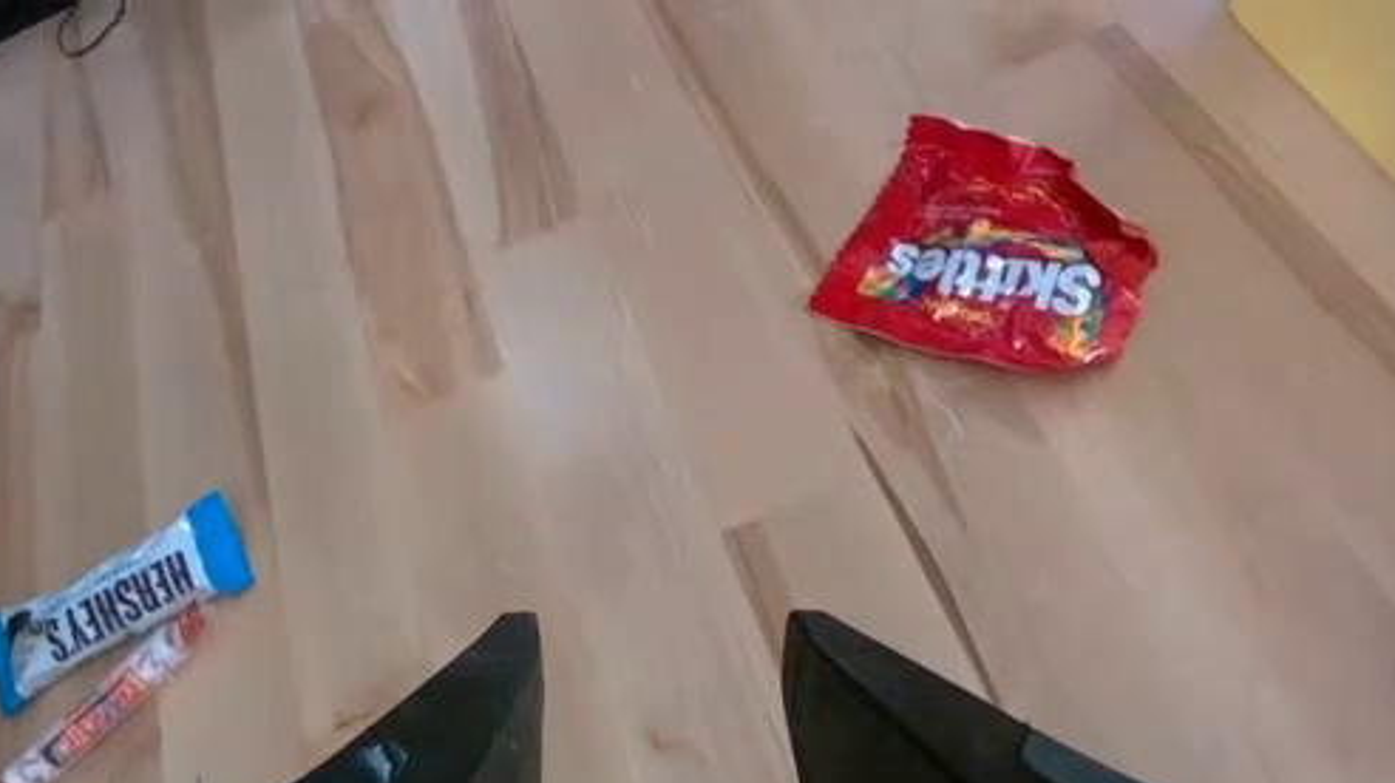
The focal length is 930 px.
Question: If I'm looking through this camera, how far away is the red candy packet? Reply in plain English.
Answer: It's 252 mm away.

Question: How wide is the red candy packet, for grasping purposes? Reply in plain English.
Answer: My estimate is 79 mm.

